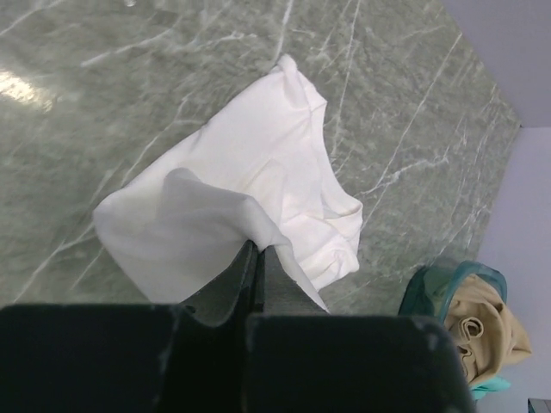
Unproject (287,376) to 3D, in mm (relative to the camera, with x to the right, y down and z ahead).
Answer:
(1, 15, 30)

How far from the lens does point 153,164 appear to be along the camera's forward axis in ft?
1.00

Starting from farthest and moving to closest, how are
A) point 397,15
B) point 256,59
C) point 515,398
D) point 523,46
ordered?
point 515,398
point 523,46
point 397,15
point 256,59

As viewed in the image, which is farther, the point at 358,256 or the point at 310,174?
the point at 358,256

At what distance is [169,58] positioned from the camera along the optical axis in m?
0.30

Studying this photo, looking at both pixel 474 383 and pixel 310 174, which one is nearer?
pixel 310 174

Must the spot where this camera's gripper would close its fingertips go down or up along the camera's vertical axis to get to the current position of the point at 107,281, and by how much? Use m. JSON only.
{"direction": "down", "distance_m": 0.048}

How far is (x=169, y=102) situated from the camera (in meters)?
0.31

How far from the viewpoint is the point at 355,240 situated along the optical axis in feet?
1.55

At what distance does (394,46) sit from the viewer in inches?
18.30

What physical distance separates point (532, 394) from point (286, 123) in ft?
2.25

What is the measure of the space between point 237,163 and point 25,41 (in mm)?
191

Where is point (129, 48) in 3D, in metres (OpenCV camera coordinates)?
(-0.121, -0.134, 0.280)

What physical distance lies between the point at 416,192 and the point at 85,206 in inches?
18.87

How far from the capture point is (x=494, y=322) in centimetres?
52.1

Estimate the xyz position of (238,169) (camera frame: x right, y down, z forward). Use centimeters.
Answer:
(-3.6, -4.0, 34.7)

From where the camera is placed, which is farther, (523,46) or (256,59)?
(523,46)

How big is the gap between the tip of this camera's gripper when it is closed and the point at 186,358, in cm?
10.7

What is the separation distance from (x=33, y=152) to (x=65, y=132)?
2.8 centimetres

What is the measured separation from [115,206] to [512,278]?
2.514 feet

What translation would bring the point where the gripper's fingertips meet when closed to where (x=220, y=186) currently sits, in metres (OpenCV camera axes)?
(-0.047, -0.040, 0.187)

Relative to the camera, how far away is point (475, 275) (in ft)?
1.92

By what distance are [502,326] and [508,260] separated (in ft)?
0.80

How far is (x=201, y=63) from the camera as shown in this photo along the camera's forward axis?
317mm

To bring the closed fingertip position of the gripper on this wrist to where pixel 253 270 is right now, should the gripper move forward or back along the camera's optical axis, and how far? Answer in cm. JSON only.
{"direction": "back", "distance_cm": 3.9}

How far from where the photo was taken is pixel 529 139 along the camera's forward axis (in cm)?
75.0

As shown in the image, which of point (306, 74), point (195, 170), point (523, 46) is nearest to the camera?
point (195, 170)
